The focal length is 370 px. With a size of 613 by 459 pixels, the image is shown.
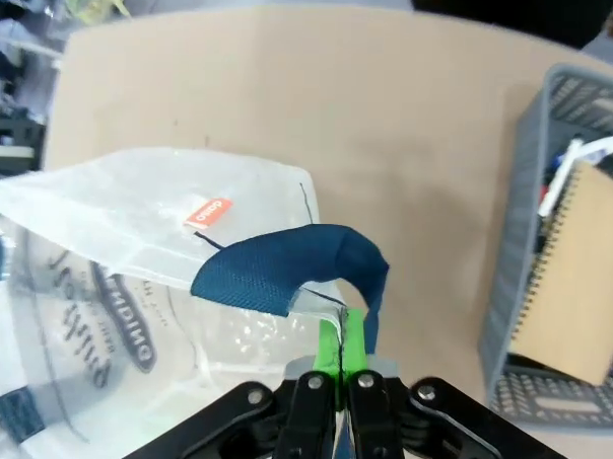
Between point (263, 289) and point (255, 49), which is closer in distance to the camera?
point (263, 289)

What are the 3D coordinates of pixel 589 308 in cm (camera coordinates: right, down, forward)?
(22.5, 6.0, 22.9)

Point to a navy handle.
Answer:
(302, 268)

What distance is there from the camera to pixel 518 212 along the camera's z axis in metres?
0.224

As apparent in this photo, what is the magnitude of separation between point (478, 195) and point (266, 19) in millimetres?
256

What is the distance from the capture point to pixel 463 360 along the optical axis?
0.276m

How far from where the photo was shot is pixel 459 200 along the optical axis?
27.8 cm

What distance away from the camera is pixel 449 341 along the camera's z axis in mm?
280

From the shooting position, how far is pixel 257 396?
93 millimetres

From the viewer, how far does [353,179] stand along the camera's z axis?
0.305 meters

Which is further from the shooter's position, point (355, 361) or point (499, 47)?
point (499, 47)

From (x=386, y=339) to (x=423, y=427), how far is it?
0.214 metres

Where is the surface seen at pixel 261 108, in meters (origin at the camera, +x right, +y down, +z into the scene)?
(-0.041, -0.112, 0.329)

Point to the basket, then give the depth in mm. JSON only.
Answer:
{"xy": [505, 293], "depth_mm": 217}

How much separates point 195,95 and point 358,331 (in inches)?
12.29

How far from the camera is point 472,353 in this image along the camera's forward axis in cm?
27.4

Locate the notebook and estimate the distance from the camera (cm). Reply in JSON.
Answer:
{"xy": [571, 283], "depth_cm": 23.5}

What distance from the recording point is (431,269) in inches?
11.22

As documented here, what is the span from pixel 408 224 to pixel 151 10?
6.496ft

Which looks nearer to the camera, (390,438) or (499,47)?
(390,438)
